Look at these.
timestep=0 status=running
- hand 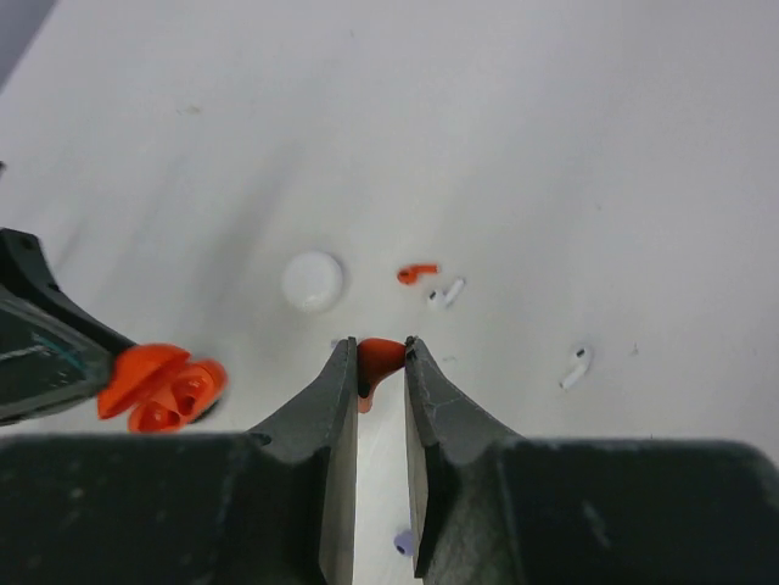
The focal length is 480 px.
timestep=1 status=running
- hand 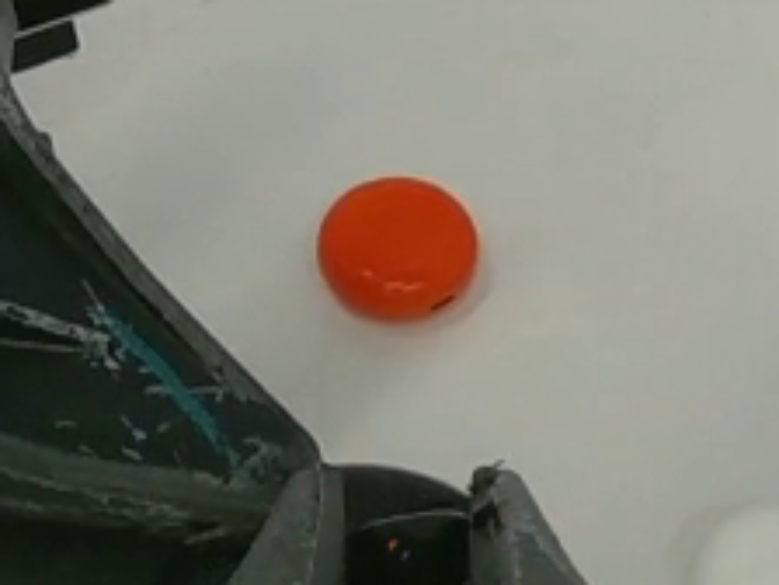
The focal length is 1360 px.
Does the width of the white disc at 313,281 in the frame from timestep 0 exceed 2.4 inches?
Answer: no
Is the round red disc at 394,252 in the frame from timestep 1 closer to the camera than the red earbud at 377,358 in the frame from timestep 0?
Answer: no
